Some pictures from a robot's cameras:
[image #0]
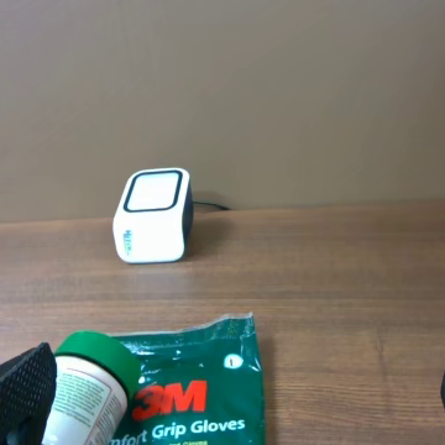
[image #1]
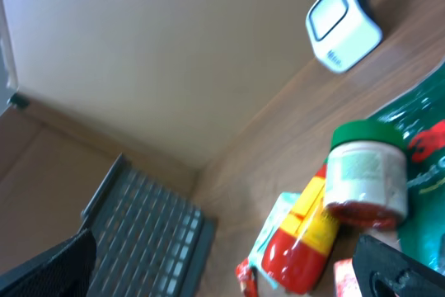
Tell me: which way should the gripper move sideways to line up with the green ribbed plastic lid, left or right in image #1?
right

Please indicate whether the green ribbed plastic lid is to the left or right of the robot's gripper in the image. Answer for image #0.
left

